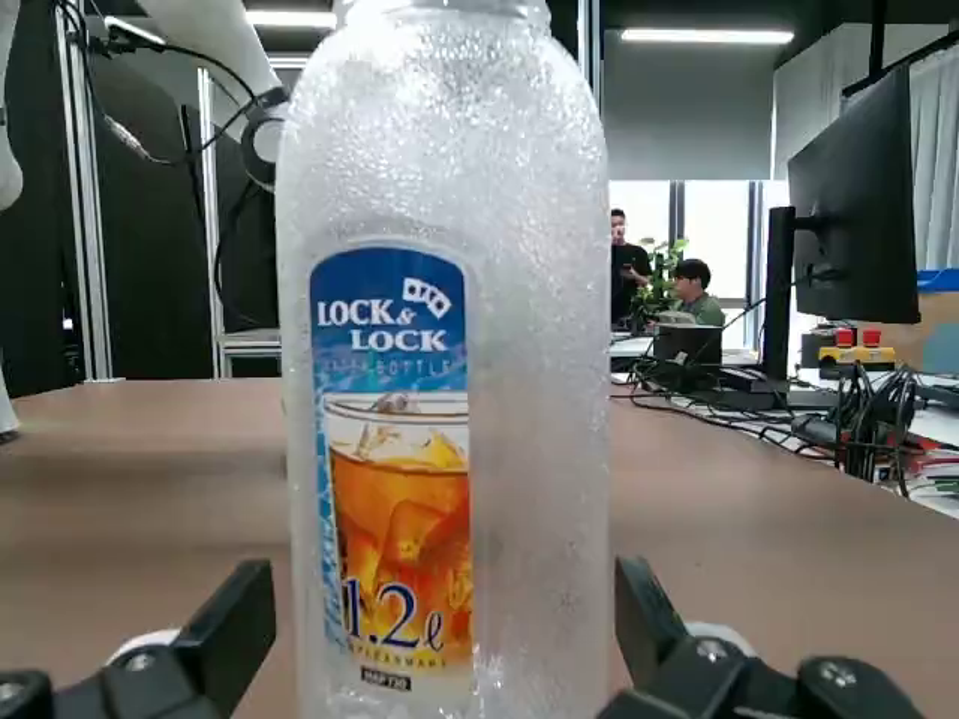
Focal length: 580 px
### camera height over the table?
It's 16.3 centimeters up.

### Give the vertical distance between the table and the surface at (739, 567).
It's 0.0 centimeters up.

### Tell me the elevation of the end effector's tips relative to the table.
I'd estimate 9.4 centimeters.

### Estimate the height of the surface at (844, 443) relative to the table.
It's 2.4 centimeters up.

